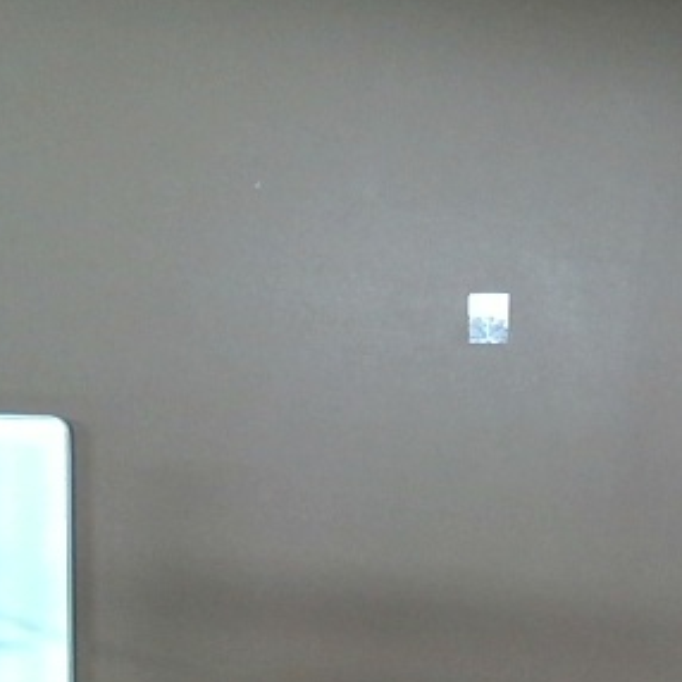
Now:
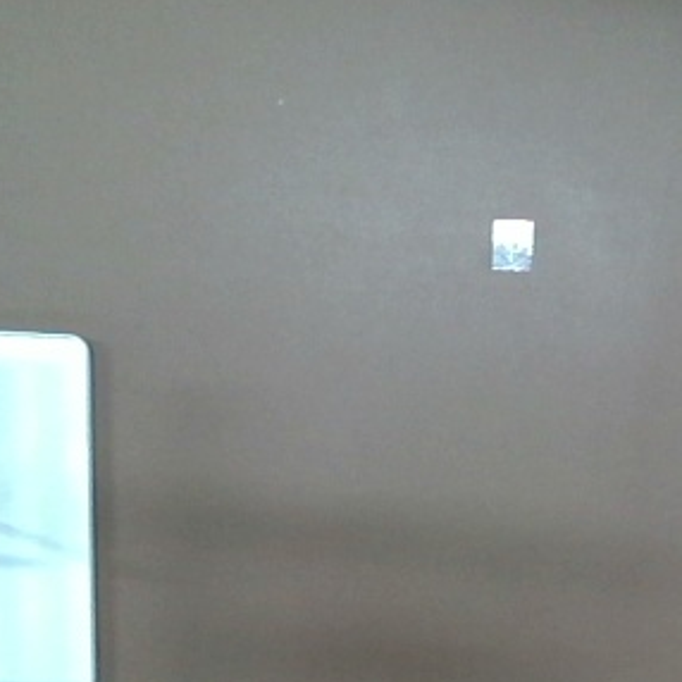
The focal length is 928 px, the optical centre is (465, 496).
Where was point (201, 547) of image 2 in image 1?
[181, 627]
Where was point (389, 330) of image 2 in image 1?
[368, 405]
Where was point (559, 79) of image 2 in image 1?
[530, 156]
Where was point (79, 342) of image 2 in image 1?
[59, 423]
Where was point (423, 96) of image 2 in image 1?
[396, 176]
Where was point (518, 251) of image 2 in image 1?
[495, 324]
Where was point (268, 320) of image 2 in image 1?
[246, 398]
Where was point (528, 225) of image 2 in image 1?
[503, 298]
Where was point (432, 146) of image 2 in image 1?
[407, 224]
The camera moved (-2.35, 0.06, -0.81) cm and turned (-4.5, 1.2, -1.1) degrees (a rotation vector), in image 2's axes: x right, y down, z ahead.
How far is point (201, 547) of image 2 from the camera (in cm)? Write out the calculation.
In image 1: (181, 627)
Lens distortion: small
Without the rotation = (181, 627) rotated by (4.5, -1.2, 1.1) degrees = (160, 548)
Disparity in x = 160 - 201 = -41 px
Pixels from centre = 160 - 465 = -305 px
Depth = (focal length · move right - pixels from centre · move ahead) / disparity = (928 · (-2.35) - (-305) · (-0.81)) / (-41) = (-2180.8 - 247.05) / (-41) = -2427.85 / (-41) = 59.2 cm
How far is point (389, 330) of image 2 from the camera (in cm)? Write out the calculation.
In image 1: (368, 405)
Lens distortion: small
Without the rotation = (368, 405) rotated by (4.5, -1.2, 1.1) degrees = (350, 328)
Disparity in x = 350 - 389 = -39 px
Pixels from centre = 350 - 465 = -115 px
Depth = (focal length · move right - pixels from centre · move ahead) / disparity = (928 · (-2.35) - (-115) · (-0.81)) / (-39) = (-2180.8 - 93.15) / (-39) = -2273.95 / (-39) = 58.3 cm
